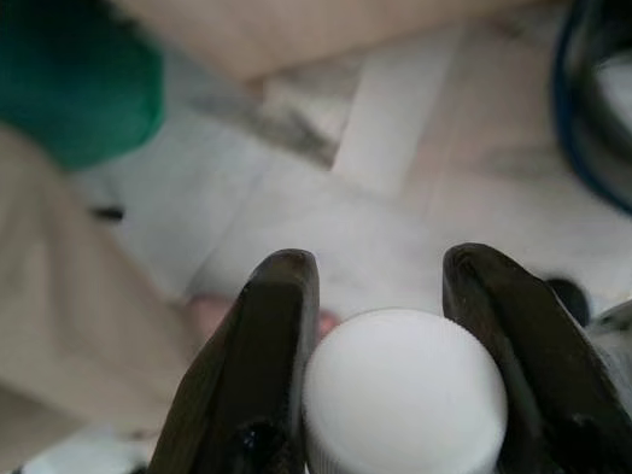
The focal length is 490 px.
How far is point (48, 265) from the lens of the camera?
0.32 meters

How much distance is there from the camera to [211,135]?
0.82m

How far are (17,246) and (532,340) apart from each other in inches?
12.40

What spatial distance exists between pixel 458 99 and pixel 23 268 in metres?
0.55

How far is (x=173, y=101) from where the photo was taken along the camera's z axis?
85.8cm

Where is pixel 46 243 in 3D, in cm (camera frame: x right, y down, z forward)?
(-16.8, 0.4, 31.6)

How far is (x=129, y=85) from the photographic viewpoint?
81.8cm

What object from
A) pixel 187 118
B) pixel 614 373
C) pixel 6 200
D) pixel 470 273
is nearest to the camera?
pixel 614 373

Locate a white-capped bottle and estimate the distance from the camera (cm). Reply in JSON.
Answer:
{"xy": [404, 404], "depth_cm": 6.3}

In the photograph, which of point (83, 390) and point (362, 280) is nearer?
point (83, 390)

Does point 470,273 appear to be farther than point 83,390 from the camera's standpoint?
No

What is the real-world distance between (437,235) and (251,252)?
28.8 centimetres

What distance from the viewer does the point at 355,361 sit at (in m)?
0.07

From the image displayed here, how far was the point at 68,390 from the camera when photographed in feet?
1.28

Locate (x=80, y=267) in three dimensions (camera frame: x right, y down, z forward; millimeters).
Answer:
(-159, 20, 341)

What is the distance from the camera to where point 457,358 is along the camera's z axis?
67 millimetres

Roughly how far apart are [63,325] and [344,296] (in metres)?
0.41

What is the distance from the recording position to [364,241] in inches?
27.16
